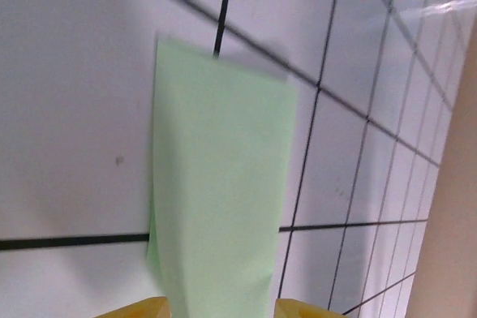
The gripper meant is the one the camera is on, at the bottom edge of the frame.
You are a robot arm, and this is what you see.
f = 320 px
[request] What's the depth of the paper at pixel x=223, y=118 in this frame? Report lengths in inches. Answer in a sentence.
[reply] Relative to the camera, the paper sits at a depth of 6.3 in.
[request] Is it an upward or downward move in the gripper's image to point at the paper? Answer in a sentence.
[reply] In the gripper's camera frame, the direction toward the paper is up.
